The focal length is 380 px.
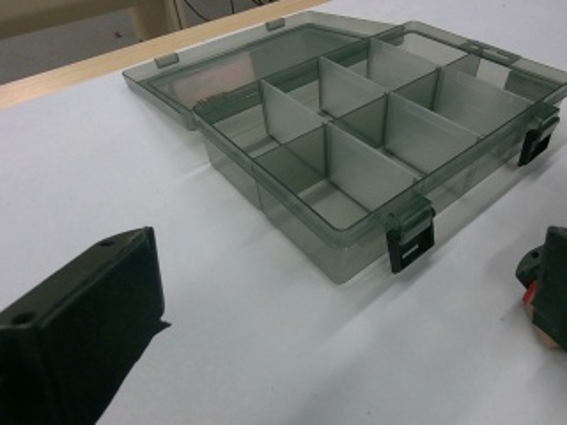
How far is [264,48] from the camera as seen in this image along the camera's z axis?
368 mm

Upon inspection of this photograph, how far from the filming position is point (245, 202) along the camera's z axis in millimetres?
229

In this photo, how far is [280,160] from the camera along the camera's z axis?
20.0cm

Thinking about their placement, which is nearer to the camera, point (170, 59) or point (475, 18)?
point (170, 59)

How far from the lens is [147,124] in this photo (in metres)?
0.294

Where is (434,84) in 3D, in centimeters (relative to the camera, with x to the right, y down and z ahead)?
(9.8, -8.3, 24.1)

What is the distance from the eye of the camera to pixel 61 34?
2197mm

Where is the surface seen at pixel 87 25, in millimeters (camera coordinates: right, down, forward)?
(-1108, -1066, 2268)

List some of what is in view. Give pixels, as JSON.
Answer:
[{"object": "box", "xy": [358, 133]}]

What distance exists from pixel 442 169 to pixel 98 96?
0.286 m

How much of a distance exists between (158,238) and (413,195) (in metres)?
0.136

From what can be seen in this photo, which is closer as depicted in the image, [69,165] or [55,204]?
[55,204]

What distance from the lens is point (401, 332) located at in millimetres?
165

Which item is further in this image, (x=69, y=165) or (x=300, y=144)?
(x=69, y=165)

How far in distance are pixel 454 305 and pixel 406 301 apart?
2.2cm

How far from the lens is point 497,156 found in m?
0.203

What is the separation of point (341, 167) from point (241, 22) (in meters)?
0.350

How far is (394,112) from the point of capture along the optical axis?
22.4cm
